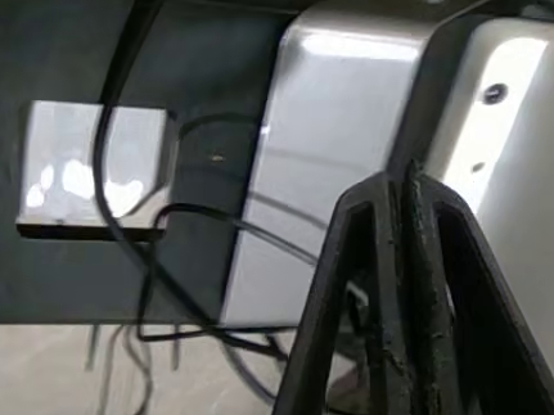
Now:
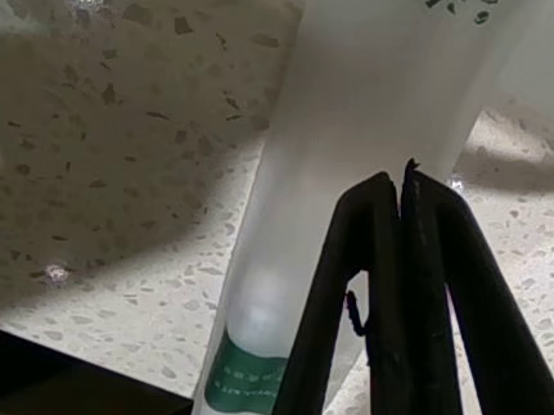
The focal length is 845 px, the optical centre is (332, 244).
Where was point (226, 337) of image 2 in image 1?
out of view
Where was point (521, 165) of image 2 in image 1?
out of view
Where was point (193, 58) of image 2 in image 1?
out of view
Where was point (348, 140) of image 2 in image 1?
out of view
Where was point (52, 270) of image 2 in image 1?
out of view
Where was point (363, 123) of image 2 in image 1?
out of view
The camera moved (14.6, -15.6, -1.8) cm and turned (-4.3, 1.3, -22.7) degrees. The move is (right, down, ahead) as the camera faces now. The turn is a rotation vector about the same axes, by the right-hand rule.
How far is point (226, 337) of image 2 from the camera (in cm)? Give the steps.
Same point in image 1: out of view, so can't triangulate
Estimated depth ~ 20.1 cm
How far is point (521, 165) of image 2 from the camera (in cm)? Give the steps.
Same point in image 1: out of view, so can't triangulate
Estimated depth ~ 17.5 cm
